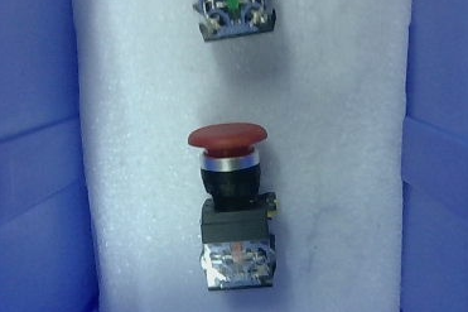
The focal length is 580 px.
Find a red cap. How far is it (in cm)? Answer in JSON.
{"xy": [221, 139], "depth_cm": 26.8}
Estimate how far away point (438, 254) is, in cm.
25.5
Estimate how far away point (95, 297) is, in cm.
32.8
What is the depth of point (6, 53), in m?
0.230
